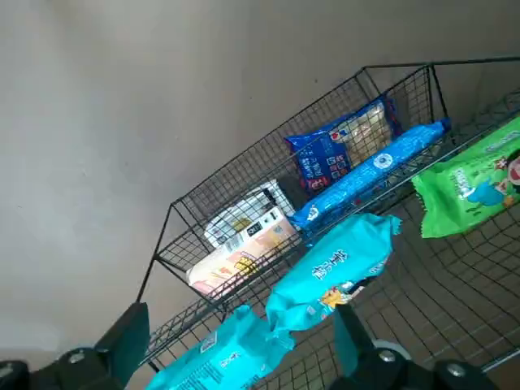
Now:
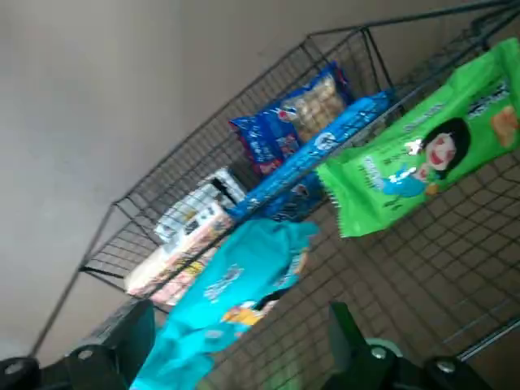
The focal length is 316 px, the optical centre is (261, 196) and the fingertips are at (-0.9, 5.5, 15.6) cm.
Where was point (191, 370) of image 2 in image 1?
[278, 346]
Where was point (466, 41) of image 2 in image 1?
out of view
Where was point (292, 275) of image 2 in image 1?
[383, 265]
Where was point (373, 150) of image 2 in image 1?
[464, 164]
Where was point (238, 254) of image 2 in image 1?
[342, 242]
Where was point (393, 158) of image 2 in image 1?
[481, 172]
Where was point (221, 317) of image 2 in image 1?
[323, 294]
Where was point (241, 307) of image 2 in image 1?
[338, 288]
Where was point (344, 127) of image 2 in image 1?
[402, 150]
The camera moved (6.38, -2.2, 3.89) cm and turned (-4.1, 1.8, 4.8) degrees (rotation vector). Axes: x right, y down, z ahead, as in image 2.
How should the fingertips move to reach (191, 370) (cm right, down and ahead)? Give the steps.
In image 1: (278, 346)
Lens distortion: small
With the camera's turn undone = (278, 346) rotated by (4.1, -1.8, -4.8) degrees = (279, 317)
Shift in x = 279 - 191 = 88 px
Pixels from centre = 279 - 261 = 18 px
Depth = (focal length * move right - pixels from centre * move ahead) / shift = (316 * 6.38 - 18 * 3.89) / 88 = (2016.08 - 70.02) / 88 = 1946.06 / 88 = 22.1 cm
Right of the camera: about -5.0 cm
Down from the camera: about 12.3 cm
Offset = (right, down, depth) - fingertips = (-5.0, 12.3, 22.1) - (-0.9, 5.5, 15.6) = (-4.1, 6.8, 6.5) cm
Would the fingertips close on that exact spot? no
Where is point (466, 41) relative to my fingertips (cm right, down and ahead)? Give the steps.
In image 1: out of view, so can't triangulate
Depth: about 18.7 cm
Right of the camera: about 12.3 cm
Down from the camera: about -9.3 cm
Offset = (right, down, depth) - fingertips = (12.3, -9.3, 18.7) - (-0.9, 5.5, 15.6) = (13.2, -14.8, 3.1) cm
Would the fingertips close on that exact spot? no
